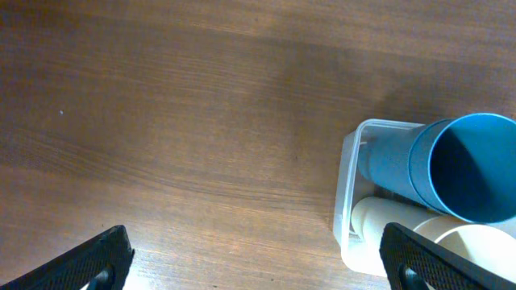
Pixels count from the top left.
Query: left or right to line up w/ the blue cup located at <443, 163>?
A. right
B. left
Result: A.
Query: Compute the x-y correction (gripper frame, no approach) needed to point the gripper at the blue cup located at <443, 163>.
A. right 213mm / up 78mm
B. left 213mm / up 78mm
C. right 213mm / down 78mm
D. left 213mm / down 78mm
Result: C.
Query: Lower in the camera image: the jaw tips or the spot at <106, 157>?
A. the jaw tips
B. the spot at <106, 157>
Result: A.
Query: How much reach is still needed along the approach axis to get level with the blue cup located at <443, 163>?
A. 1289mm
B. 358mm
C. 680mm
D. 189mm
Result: D.
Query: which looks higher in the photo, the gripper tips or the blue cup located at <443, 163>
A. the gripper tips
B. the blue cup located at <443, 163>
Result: B.
